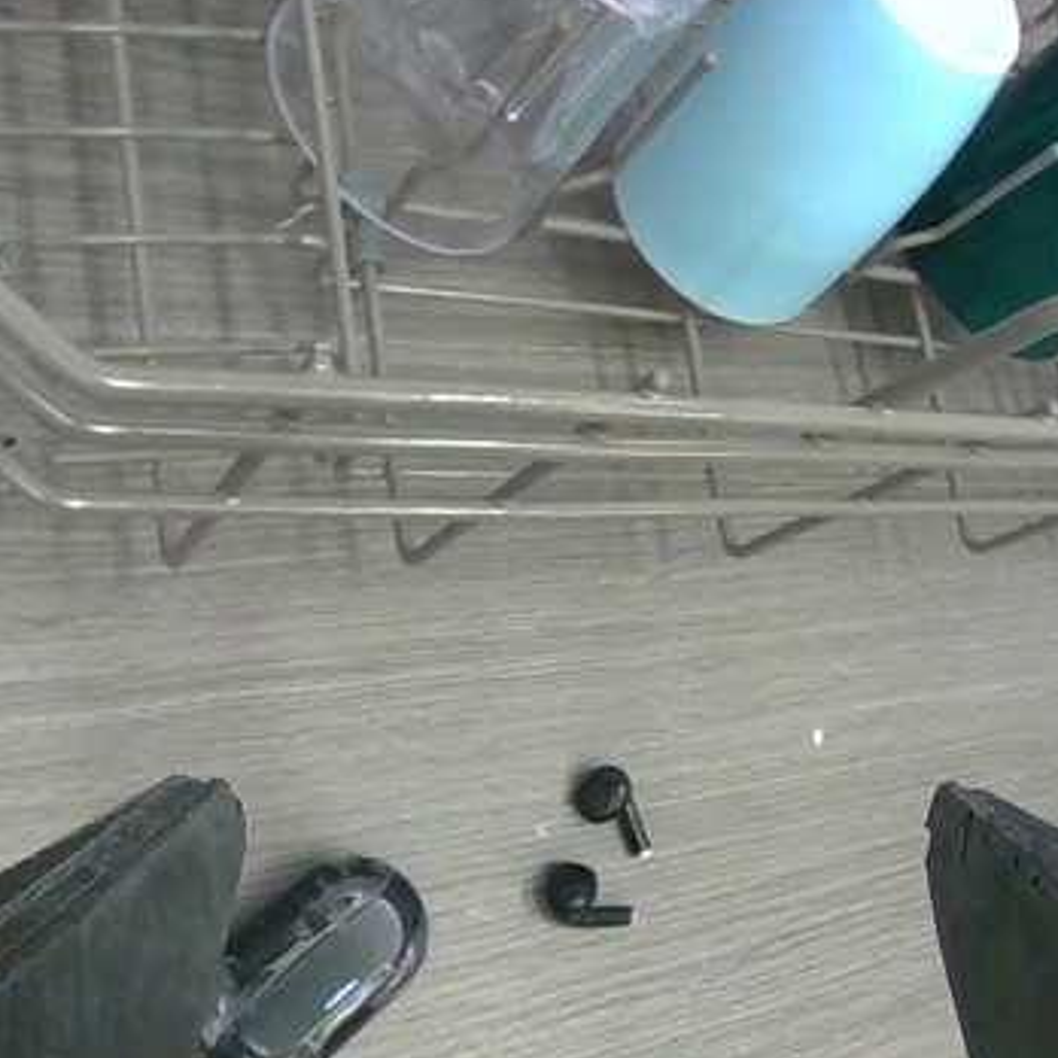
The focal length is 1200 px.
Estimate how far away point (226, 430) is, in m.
0.19
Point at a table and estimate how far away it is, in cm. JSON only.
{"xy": [804, 977], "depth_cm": 38.7}
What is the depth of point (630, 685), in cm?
37.8
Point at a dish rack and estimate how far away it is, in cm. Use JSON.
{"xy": [636, 451], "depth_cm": 23.0}
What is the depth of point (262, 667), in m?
0.32
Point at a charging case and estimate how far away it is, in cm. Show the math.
Location: (314, 971)
Opposite edges: (254, 916), (356, 1032)
Apparent size = √((356 − 254)² + (1032 − 916)²) = 154 px
Real size ≈ 3.8 cm
Distance from the camera = focal length × real size ÷ apparent size = 1200 × 3.8 ÷ 154 = 29.6 cm
